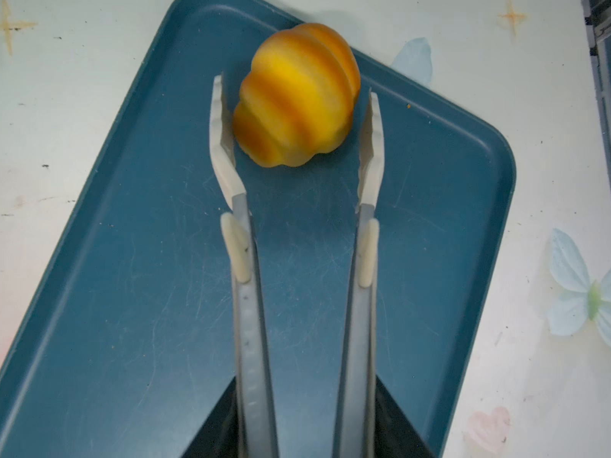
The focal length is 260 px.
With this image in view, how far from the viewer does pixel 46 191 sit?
0.160m

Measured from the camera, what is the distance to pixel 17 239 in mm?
154

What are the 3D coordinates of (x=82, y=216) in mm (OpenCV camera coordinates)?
(-134, -6, 153)

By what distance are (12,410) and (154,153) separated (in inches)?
6.35

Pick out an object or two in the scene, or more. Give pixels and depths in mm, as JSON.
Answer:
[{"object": "dark blue tray", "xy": [107, 297], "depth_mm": 155}, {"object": "toy croissant", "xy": [295, 94], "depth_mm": 141}]

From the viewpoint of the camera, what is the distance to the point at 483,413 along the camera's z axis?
198 mm

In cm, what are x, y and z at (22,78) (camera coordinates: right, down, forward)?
(-17.8, -8.8, 16.4)

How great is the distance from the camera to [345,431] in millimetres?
76

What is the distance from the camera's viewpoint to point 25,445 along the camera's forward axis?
0.465ft

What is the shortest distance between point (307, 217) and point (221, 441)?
0.131 m

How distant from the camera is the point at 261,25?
0.187m

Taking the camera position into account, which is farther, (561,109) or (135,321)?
(561,109)

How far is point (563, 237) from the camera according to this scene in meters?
0.225

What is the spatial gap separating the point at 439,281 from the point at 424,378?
0.067 metres

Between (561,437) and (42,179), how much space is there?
423 mm

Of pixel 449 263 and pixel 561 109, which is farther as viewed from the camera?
pixel 561 109

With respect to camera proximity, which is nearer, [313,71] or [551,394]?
[313,71]

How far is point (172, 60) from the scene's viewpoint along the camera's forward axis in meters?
0.175
